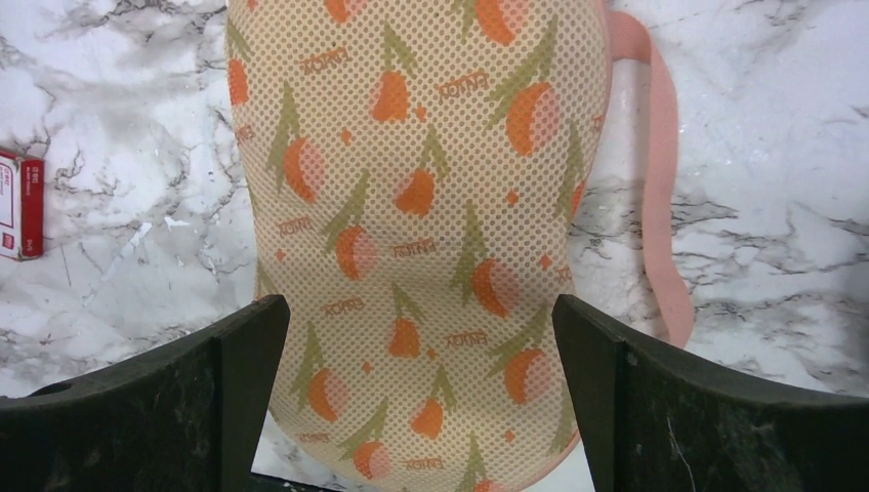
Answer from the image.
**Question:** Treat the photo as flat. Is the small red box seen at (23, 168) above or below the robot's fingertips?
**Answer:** above

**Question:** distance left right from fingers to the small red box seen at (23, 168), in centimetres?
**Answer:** left by 25.9 cm

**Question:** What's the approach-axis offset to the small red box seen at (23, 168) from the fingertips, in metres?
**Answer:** 0.143 m

